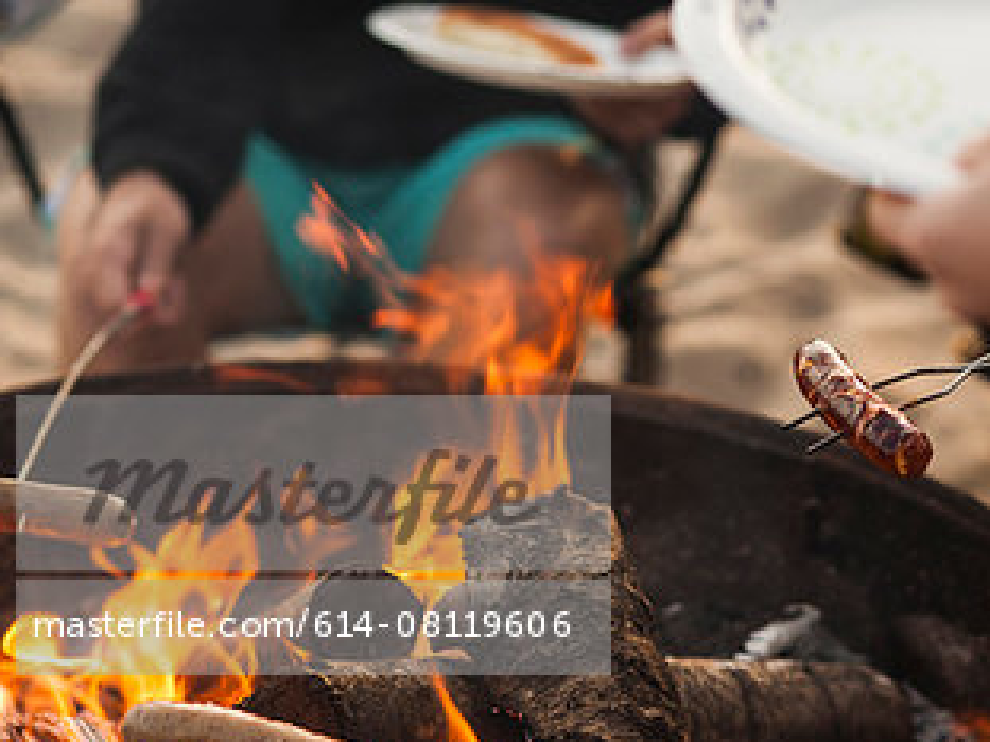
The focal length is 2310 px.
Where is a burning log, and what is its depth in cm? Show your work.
Pixel: (717, 699)
Opposite edges: (246, 705), (908, 737)
Size in the image = sqrt((908 - 246)**2 + (737 - 705)**2) = 663 px
Physical size ~ 38.3 cm
Depth = focal length * physical size / size in the image = 2310 * 38.3 / 663 = 133.4 cm
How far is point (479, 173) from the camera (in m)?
1.880
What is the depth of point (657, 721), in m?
1.209
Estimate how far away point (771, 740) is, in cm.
133.5
